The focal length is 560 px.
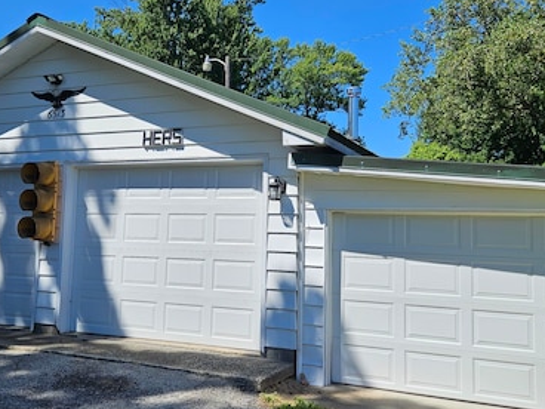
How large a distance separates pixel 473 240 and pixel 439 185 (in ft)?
2.13

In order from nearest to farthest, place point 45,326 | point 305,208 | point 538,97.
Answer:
point 305,208
point 45,326
point 538,97

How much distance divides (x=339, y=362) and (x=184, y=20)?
78.5 feet

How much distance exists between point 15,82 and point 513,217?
22.5ft

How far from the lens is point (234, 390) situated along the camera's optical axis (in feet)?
17.7

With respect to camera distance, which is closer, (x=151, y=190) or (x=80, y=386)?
(x=80, y=386)

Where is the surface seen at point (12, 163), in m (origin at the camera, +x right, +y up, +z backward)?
(-3.78, 0.59, -7.97)

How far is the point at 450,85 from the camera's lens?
16186 mm

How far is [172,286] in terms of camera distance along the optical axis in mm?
7151

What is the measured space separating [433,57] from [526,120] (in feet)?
16.4

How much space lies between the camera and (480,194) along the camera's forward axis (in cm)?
578

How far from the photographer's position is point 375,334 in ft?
20.4

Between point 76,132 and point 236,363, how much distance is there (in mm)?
3855

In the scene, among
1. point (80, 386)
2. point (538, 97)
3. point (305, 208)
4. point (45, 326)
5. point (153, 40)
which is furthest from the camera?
point (153, 40)

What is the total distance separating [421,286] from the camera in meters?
6.05

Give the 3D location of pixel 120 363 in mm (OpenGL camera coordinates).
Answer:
(-1659, -1723, -6145)

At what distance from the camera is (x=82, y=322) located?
7615mm

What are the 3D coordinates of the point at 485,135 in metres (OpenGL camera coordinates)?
(6.24, 2.06, -16.88)

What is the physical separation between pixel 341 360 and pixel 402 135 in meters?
16.0

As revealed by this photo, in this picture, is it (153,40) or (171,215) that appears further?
(153,40)

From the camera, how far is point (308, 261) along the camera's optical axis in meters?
6.32

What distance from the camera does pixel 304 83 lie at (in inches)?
1396
